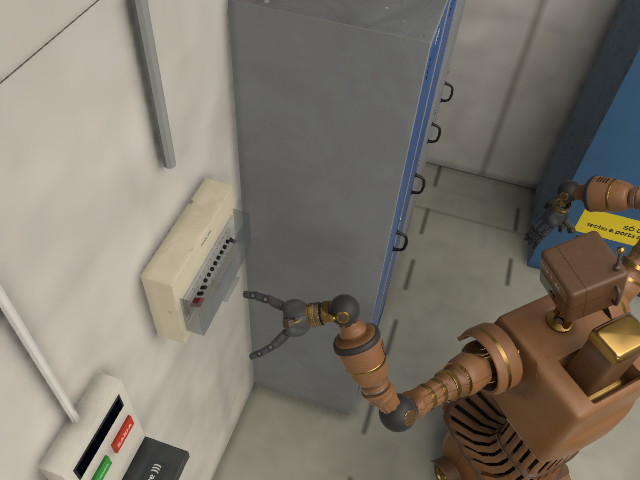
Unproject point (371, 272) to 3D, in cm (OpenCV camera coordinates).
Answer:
(15.7, 9.9, 182.3)

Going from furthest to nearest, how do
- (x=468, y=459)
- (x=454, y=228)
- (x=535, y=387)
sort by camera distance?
(x=454, y=228)
(x=468, y=459)
(x=535, y=387)

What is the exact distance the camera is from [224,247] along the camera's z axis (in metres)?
1.45

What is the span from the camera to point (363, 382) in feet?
4.77

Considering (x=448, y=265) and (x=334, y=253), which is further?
(x=448, y=265)

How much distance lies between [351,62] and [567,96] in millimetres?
2181

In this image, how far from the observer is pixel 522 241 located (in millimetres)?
3302

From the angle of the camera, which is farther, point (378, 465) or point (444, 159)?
point (444, 159)

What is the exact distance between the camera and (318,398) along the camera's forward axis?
2.56m

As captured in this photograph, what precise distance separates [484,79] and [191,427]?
2.31 metres

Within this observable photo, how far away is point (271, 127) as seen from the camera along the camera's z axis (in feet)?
5.00

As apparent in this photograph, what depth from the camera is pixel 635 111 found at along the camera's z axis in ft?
7.71

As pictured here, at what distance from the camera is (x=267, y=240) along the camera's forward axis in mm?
1871

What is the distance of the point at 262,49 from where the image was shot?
1.36 m

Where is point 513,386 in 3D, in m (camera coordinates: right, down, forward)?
(0.562, 0.425, 1.735)

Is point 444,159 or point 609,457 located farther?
point 444,159

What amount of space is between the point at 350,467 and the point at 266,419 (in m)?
0.41

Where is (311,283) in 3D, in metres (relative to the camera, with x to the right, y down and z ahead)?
(-0.028, 0.143, 1.963)

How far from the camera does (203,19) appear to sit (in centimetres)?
121.9

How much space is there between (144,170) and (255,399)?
66.39 inches

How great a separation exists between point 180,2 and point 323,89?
0.40 meters

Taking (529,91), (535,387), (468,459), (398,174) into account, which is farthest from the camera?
(529,91)

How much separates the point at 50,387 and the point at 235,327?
43.50 inches
